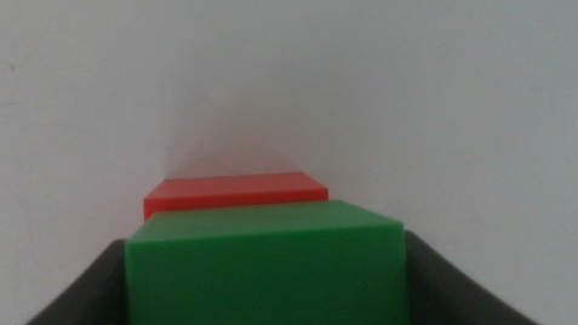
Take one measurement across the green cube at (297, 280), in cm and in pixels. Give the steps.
Physical span ≈ 4.9 cm
Edge pixels: (127, 280), (404, 280)
Span in pixels = 404 − 127 = 277 px
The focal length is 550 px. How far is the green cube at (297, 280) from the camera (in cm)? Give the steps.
Distance = focal length × physical span ÷ span in pixels = 550 × 4.9 ÷ 277 = 9.7 cm
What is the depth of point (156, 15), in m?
0.20
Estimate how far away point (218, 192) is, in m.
0.16
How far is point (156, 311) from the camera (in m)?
0.10
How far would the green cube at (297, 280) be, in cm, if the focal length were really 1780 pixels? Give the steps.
Distance = focal length × physical span ÷ span in pixels = 1780 × 4.9 ÷ 277 = 31.5 cm
